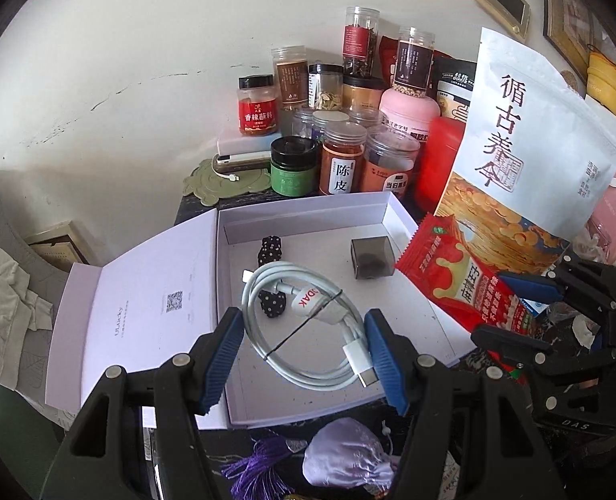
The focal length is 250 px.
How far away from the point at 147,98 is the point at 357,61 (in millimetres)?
402

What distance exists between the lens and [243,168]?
0.43 meters

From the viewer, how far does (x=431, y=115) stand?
12.49 inches

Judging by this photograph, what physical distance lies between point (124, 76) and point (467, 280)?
592 millimetres

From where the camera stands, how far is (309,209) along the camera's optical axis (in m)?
0.30

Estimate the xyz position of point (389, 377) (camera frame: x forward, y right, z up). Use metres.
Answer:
(0.078, 0.030, -0.046)

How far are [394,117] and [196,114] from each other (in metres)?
0.36

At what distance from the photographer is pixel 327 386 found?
0.365ft

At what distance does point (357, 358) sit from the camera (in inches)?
3.96

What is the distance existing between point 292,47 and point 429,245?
0.37 meters

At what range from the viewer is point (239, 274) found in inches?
11.04

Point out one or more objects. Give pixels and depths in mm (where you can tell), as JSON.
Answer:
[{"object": "purple tassel", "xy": [260, 470]}, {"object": "packet", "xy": [460, 283], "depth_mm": 129}, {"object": "coiled white charging cable", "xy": [308, 339]}, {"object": "open white box", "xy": [308, 202], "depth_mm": 298}, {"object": "small dark cube", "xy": [370, 257], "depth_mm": 267}, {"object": "tall white pouch", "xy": [520, 146]}]

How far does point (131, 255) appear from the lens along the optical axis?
267mm

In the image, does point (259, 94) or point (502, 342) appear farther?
point (259, 94)

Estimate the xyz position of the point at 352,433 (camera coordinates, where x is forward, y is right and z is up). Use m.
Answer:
(0.149, 0.035, -0.142)

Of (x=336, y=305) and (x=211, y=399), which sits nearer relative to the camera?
(x=211, y=399)

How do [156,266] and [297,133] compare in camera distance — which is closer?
[156,266]

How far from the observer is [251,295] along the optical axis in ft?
0.39
